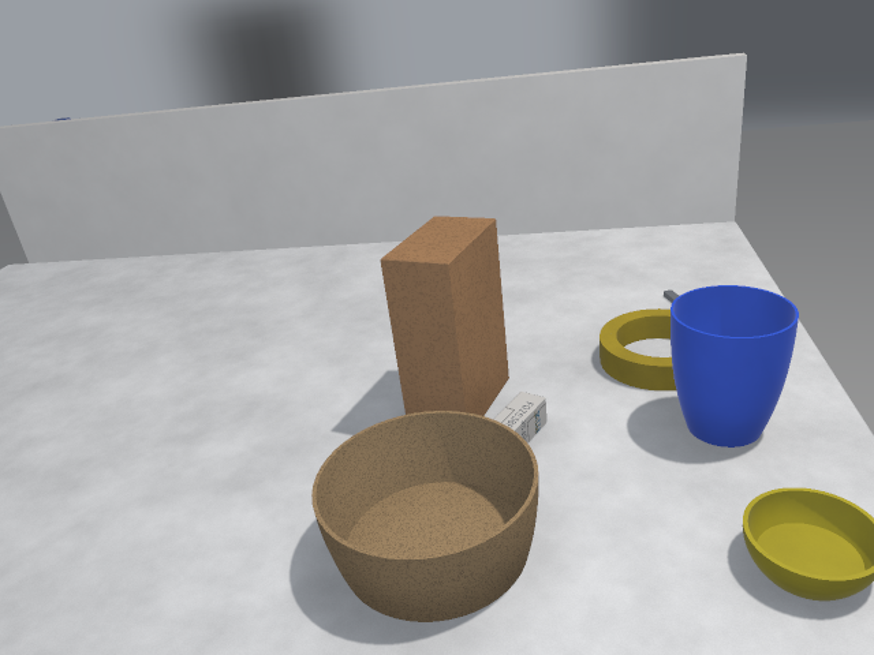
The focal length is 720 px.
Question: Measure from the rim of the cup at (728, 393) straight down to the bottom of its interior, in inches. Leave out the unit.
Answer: 3.7

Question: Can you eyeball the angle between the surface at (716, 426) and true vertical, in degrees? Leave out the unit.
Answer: 14

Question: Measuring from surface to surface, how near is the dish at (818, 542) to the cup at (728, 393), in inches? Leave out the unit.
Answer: 2.7

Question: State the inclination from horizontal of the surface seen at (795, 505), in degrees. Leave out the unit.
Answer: 74

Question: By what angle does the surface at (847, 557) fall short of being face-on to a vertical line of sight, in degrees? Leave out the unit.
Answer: 0

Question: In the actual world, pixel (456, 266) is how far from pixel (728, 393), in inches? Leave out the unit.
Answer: 8.1

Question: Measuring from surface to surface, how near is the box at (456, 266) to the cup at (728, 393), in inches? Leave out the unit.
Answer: 5.5

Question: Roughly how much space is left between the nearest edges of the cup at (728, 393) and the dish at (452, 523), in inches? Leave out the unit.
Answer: 5.2

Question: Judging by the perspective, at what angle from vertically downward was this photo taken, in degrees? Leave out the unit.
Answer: 63

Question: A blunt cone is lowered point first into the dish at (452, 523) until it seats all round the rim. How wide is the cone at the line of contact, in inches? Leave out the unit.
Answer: 5.3

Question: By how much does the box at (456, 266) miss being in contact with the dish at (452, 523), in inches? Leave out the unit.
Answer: 1.8

